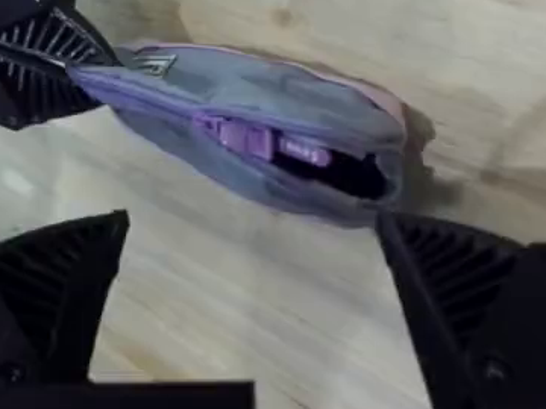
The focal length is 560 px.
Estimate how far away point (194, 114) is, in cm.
28.9
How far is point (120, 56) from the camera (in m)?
0.373
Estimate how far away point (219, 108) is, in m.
0.282
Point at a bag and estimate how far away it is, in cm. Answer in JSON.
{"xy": [296, 135], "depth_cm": 27.4}
